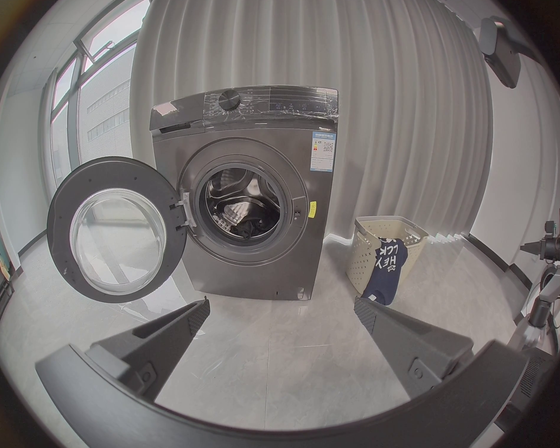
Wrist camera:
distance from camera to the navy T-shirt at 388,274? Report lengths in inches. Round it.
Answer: 22
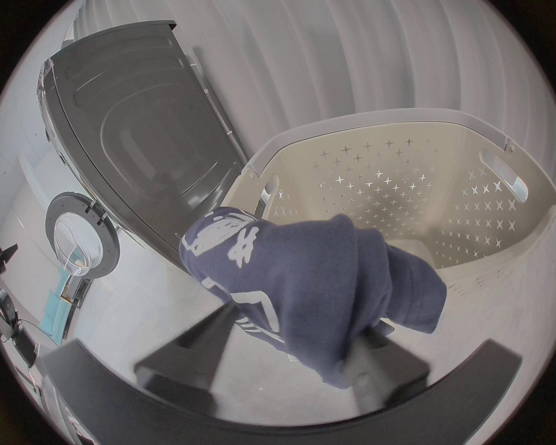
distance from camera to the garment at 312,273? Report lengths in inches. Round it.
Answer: 2
